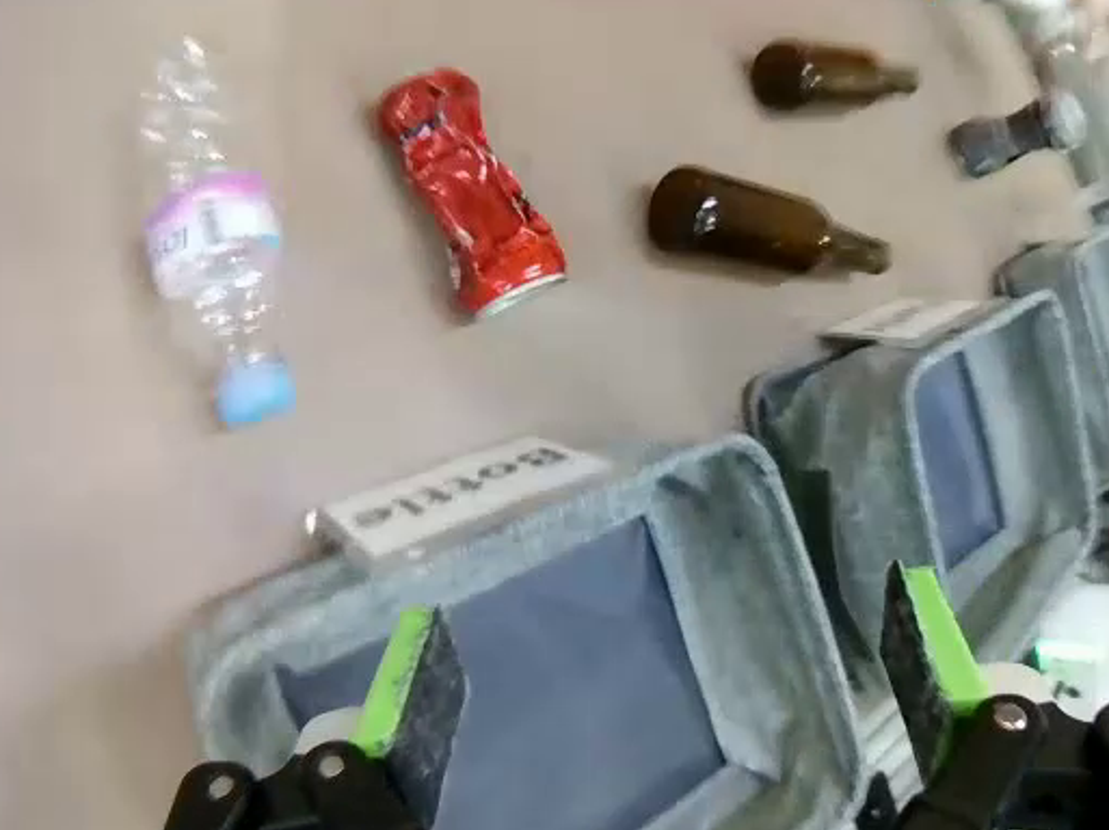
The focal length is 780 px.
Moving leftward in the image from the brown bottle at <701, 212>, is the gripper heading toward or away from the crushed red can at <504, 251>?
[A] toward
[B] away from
A
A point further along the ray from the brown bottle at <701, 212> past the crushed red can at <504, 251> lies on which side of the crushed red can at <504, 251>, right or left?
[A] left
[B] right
A
